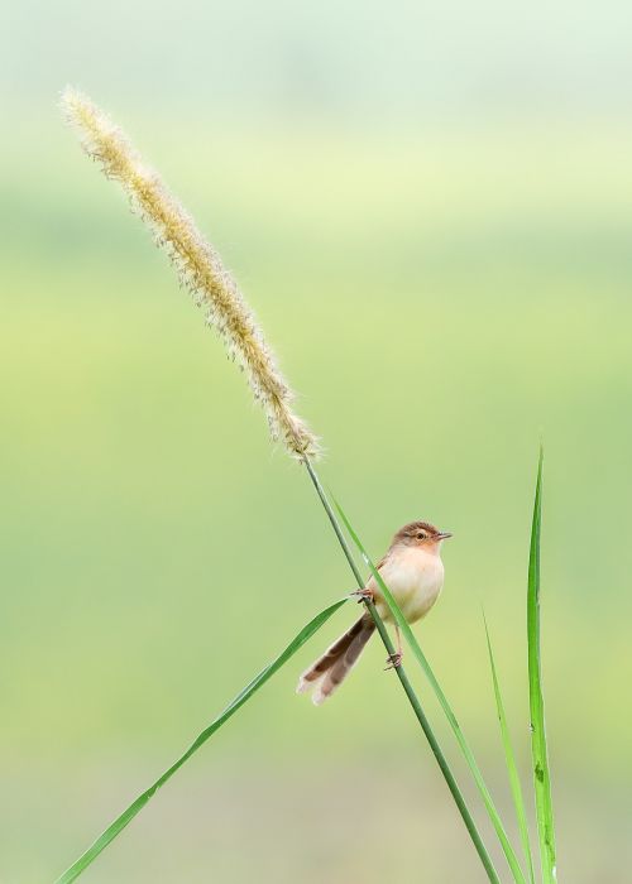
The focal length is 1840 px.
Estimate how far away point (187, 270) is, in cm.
97.5
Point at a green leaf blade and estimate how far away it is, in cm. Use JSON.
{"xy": [197, 744], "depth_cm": 92.0}
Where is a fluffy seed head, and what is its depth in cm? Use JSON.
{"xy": [194, 268], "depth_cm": 97.7}
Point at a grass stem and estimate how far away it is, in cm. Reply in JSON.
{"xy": [410, 688], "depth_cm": 92.8}
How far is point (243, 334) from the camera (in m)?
0.980
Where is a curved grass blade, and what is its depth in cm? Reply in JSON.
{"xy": [539, 697], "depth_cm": 97.2}
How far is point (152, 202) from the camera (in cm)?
98.6
